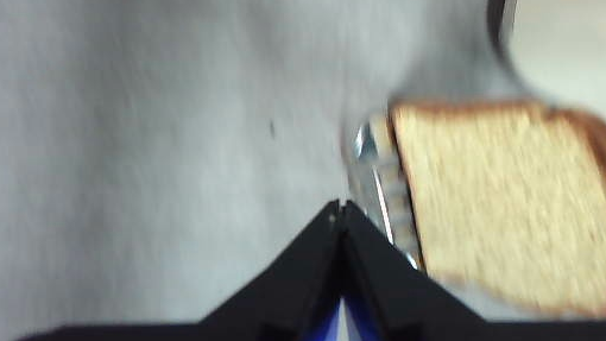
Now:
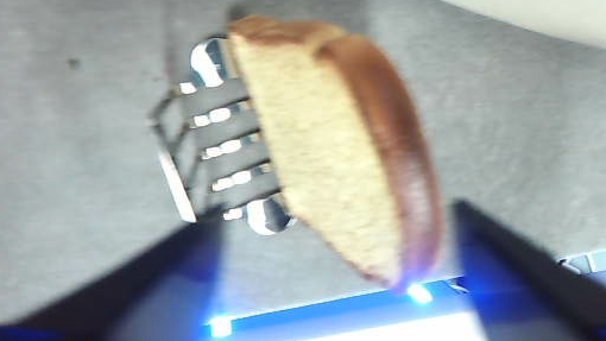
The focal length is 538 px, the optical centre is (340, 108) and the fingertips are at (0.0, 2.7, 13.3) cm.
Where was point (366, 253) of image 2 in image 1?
[559, 290]
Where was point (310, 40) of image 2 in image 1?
[535, 105]
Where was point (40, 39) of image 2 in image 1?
[252, 107]
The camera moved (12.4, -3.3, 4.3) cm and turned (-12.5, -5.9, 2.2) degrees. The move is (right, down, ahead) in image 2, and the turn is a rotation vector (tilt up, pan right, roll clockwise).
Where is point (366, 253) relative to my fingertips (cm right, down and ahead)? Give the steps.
In image 1: (559, 290)
Lens distortion: small
Without the rotation = (559, 290) rotated by (12.5, 5.9, -2.2) degrees = (619, 162)
Disparity in x = 619 − 366 = 253 px
Pixels from centre = 619 − 340 = 279 px
Depth = (focal length × move right − pixels from centre × move ahead) ÷ disparity = (538 × 12.4 − 279 × 4.3) ÷ 253 = (6671.2 − 1199.7) ÷ 253 = 5471.5 ÷ 253 = 21.6 cm
Right of the camera = (x − centre x) × depth ÷ focal length = (366 − 340) × 21.6 ÷ 538 = 1.0 cm
Down from the camera = (y − centre y) × depth ÷ focal length = (253 − 108) × 21.6 ÷ 538 = 5.8 cm
From the fingertips = (right, down, depth) − fingertips = (1.0, 5.8, 21.6) − (0.0, 2.7, 13.3) = (1.0, 3.1, 8.3) cm
Between the fingers? no
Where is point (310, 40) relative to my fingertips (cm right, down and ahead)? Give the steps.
In image 1: (535, 105)
Lens distortion: small
Without the rotation = (535, 105) rotated by (12.5, 5.9, -2.2) degrees = (604, -27)
Disparity in x = 604 − 310 = 294 px
Pixels from centre = 604 − 340 = 264 px
Depth = (focal length × move right − pixels from centre × move ahead) ÷ disparity = (538 × 12.4 − 264 × 4.3) ÷ 294 = (6671.2 − 1135.2) ÷ 294 = 5536 ÷ 294 = 18.8 cm
Right of the camera = (x − centre x) × depth ÷ focal length = (310 − 340) × 18.8 ÷ 538 = -1.0 cm
Down from the camera = (y − centre y) × depth ÷ focal length = (40 − 108) × 18.8 ÷ 538 = -2.4 cm
From the fingertips = (right, down, depth) − fingertips = (-1.0, -2.4, 18.8) − (0.0, 2.7, 13.3) = (-1.0, -5.1, 5.5) cm
Between the fingers? no
